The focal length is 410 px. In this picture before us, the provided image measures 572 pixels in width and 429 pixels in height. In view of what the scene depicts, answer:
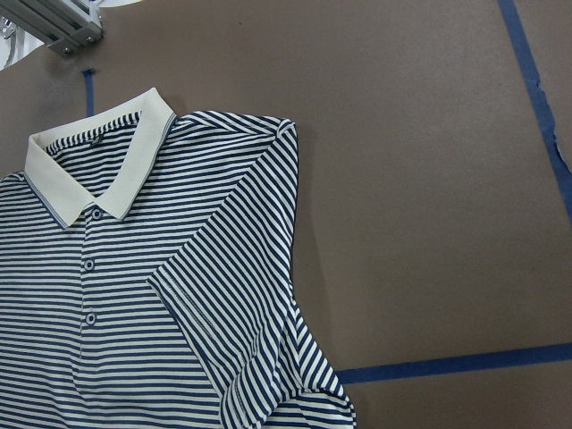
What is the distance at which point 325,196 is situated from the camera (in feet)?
1.09

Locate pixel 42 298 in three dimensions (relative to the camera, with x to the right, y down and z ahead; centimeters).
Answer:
(-24.4, 8.6, 41.1)

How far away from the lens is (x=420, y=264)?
29.4cm

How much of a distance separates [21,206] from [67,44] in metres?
0.18

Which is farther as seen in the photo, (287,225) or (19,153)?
(19,153)

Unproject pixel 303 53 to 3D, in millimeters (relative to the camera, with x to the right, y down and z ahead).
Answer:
(14, -141, 365)

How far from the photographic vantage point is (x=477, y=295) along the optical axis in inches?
10.91

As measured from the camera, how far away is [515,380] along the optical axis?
260mm

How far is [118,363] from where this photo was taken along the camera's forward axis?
0.36m

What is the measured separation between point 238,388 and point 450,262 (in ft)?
0.58

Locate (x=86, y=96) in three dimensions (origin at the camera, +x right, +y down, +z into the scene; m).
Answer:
(-0.220, -0.127, 0.451)

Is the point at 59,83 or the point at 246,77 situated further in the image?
the point at 59,83

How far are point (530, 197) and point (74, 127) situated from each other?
424 millimetres

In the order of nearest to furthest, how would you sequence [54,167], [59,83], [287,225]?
[287,225] < [54,167] < [59,83]

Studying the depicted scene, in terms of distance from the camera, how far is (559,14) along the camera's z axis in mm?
295

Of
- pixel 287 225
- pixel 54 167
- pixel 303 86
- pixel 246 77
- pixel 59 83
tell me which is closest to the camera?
pixel 287 225

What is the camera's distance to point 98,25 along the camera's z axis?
0.44 metres

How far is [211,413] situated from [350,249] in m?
0.17

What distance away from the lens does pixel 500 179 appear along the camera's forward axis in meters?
0.29

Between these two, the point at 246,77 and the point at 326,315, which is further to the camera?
the point at 246,77

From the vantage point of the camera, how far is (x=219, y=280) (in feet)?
1.14

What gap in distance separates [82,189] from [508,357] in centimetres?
39.6

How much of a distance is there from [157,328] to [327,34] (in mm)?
295
